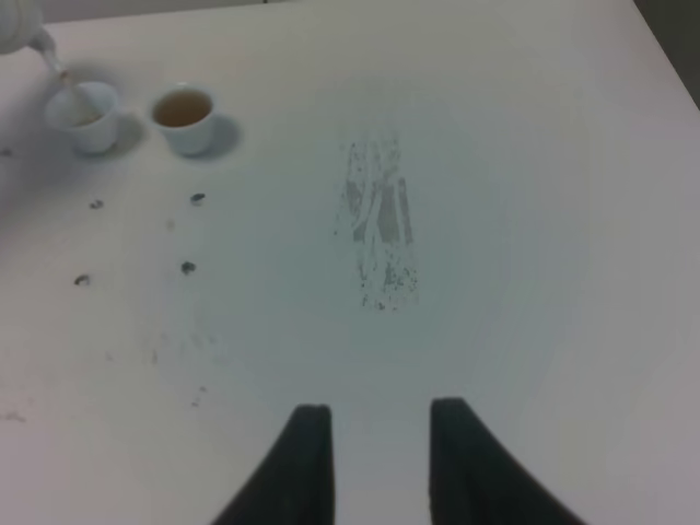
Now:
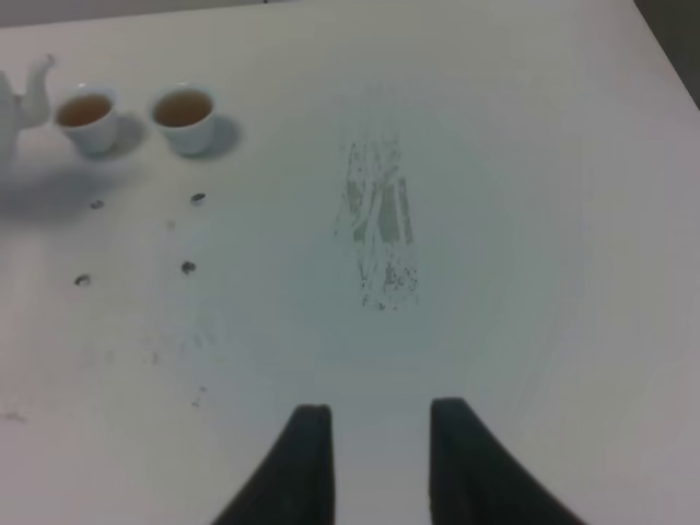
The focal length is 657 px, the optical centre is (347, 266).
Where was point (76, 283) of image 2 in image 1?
[75, 284]
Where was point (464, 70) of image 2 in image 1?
[464, 70]
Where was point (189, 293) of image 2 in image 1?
[188, 293]
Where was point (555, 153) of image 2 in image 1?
[554, 153]
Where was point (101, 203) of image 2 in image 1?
[100, 203]
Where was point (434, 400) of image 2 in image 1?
[434, 400]
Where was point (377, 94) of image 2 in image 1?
[377, 94]
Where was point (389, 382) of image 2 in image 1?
[389, 382]
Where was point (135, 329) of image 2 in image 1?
[133, 329]
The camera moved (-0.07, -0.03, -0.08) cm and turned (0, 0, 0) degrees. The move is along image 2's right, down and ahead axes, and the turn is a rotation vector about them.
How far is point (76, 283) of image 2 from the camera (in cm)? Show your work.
Same point in image 1: (75, 284)
Lens distortion: small
Corrected for the turn = (75, 284) rotated by (0, 0, 0) degrees = (75, 284)
Parallax in x = 75 - 76 = -1 px, too small to triangulate
Depth by eye: about 45.6 cm
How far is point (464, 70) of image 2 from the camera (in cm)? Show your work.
Same point in image 1: (464, 70)
Lens distortion: small
Corrected for the turn = (464, 70) rotated by (0, 0, 0) degrees = (464, 70)
Parallax in x = 464 - 464 = 0 px, too small to triangulate
Depth by eye: about 58.7 cm
